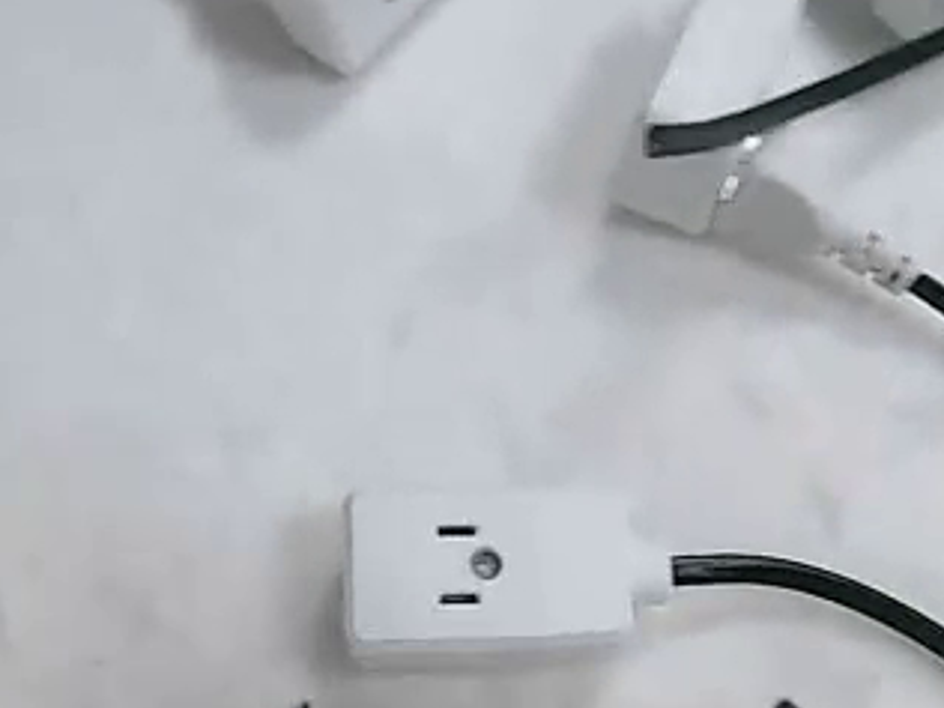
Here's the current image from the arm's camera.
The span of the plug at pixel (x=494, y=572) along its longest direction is 5.2cm.
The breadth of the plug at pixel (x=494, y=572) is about 2.6cm.
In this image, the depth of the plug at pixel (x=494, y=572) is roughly 21.8cm.
